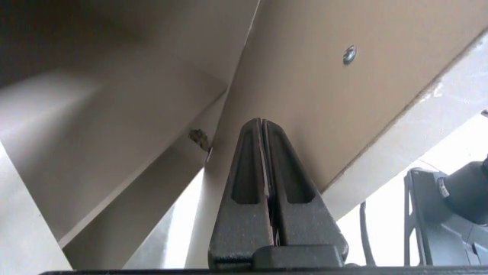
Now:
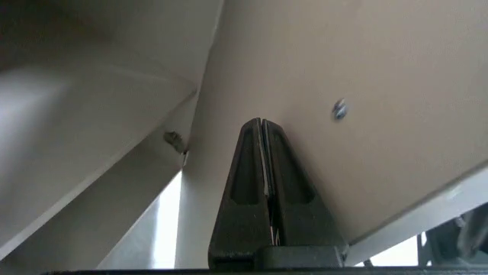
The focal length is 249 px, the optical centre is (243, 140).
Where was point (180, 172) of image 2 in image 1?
[202, 169]
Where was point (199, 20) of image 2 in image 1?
[234, 22]
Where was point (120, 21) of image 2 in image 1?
[155, 23]
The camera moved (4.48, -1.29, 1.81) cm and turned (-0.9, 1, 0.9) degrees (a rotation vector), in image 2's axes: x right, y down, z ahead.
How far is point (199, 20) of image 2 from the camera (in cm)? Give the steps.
Match in image 1: (234, 22)
Lens distortion: small
With the camera's turn undone = (234, 22) rotated by (0.9, -1, -0.9) degrees = (228, 17)
Parallax in x = 228 - 199 = 29 px
Pixels from centre = 228 - 243 = -15 px
Depth = (focal length * move right - pixels from centre * move ahead) / parallax = (249 * 4.48 - (-15) * 1.81) / 29 = (1115.52 - (-27.15)) / 29 = 1142.67 / 29 = 39.4 cm
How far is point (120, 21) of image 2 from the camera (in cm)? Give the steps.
Match in image 1: (155, 23)
Lens distortion: small
With the camera's turn undone = (155, 23) rotated by (0.9, -1, -0.9) degrees = (148, 19)
Parallax in x = 148 - 120 = 28 px
Pixels from centre = 148 - 243 = -95 px
Depth = (focal length * move right - pixels from centre * move ahead) / parallax = (249 * 4.48 - (-95) * 1.81) / 28 = (1115.52 - (-171.95)) / 28 = 1287.47 / 28 = 46.0 cm
